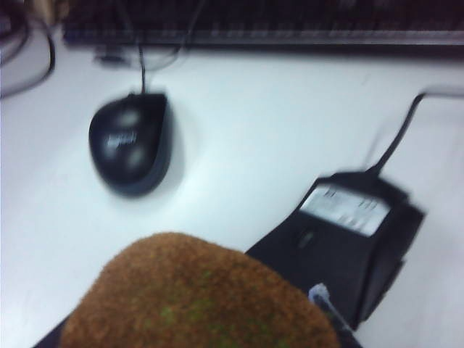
Looking at the mouse near (129, 132), how wide is it? Use cm. Use a full sentence.
The estimated width of the mouse near (129, 132) is 5.8 cm.

